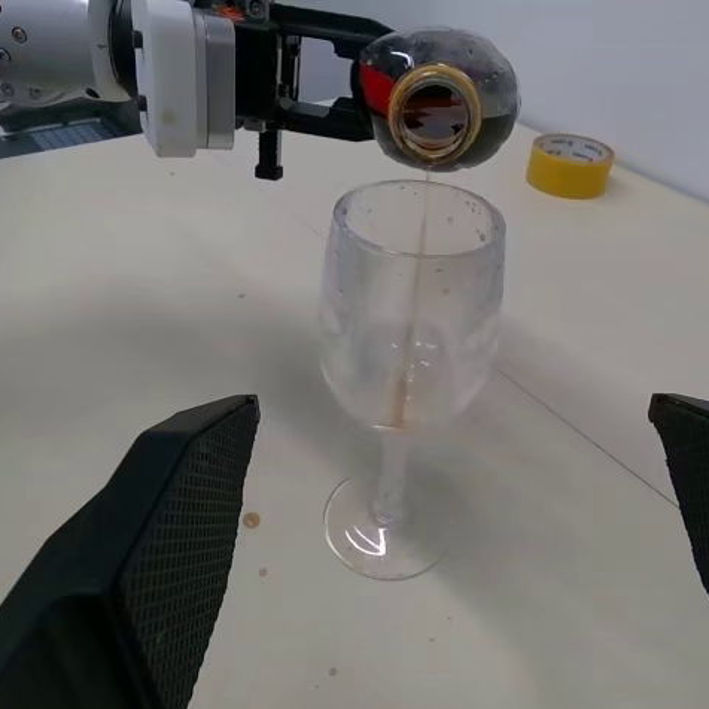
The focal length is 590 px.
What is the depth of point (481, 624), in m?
0.27
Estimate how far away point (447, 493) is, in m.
0.32
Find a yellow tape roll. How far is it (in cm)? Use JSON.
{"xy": [569, 167], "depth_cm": 62.7}
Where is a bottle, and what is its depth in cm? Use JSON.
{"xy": [472, 100], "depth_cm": 20.3}
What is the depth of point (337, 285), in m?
0.20
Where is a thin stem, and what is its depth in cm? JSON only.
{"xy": [390, 510], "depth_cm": 30.6}
